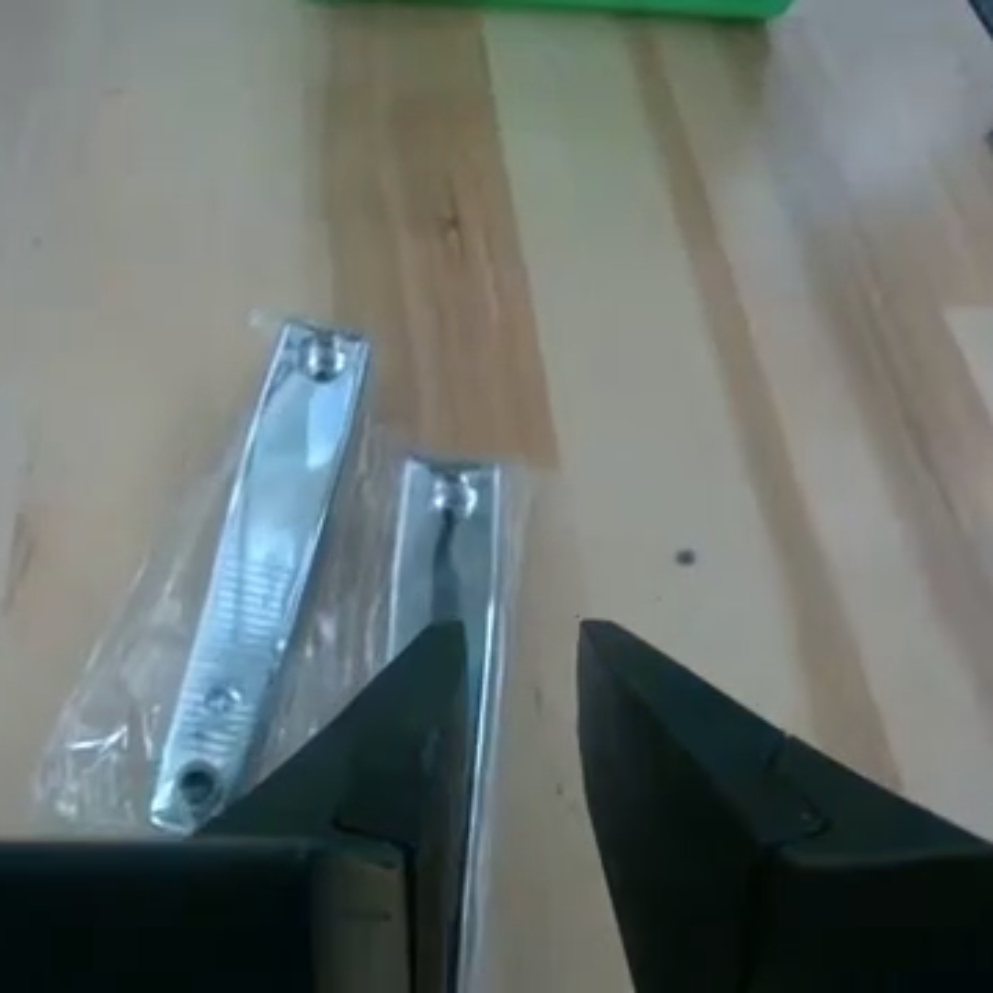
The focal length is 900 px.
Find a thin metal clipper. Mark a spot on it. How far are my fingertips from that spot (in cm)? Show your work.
Where the fingertips would meet: pixel (535, 661), depth ~ 11.0 cm
Thin metal clipper: pixel (321, 362), depth ~ 15.1 cm
Ahead = object depth - fingertip depth = 15.1 - 11.0 = 4.1 cm
Right of the fingertips ~ -3.2 cm
Down from the fingertips ~ -4.3 cm
Straight-line distance = sqrt(ahead**2 + right**2 + down**2) = sqrt(4.1**2 + (-3.2)**2 + (-4.3)**2) = 6.7 cm
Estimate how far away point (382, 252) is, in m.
0.178
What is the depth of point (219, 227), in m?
0.177
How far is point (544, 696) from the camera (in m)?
0.136
